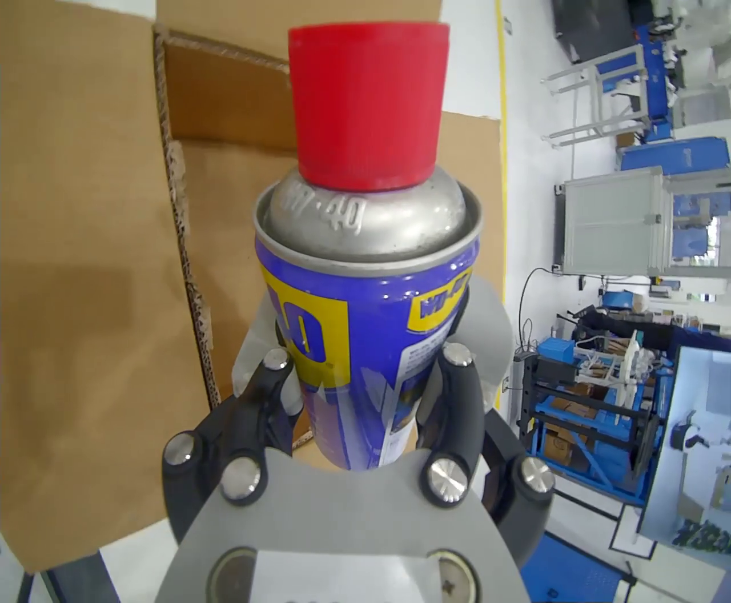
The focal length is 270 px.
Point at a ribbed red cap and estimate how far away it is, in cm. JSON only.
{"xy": [366, 84], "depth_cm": 5.1}
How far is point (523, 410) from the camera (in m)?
2.379
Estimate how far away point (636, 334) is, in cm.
253.2
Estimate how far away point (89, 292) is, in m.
0.133
